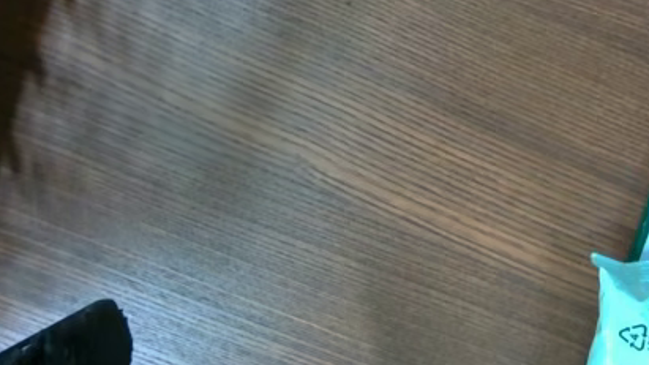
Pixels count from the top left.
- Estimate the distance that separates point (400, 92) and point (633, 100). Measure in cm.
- 9.6cm.
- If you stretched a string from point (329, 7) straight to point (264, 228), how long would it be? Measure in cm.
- 9.7cm.
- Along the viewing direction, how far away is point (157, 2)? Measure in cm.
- 22.5cm.
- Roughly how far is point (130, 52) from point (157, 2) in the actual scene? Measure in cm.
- 2.4cm.
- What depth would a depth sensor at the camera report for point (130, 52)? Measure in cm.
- 22.9cm.
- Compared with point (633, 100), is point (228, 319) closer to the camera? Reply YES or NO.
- NO.
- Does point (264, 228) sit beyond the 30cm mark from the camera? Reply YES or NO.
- NO.
